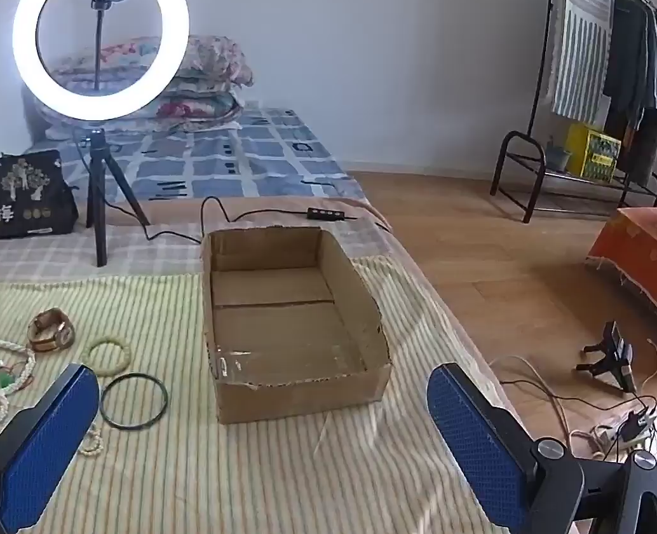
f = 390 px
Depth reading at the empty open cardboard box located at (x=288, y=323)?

About 45.7 cm.

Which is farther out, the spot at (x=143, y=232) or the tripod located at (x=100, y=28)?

The spot at (x=143, y=232).

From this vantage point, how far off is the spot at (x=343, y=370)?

About 40.3 cm.

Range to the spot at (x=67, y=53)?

About 120.0 cm.

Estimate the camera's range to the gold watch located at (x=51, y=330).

About 37.9 cm.

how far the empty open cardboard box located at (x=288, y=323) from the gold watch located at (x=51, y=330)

About 29.2 cm.

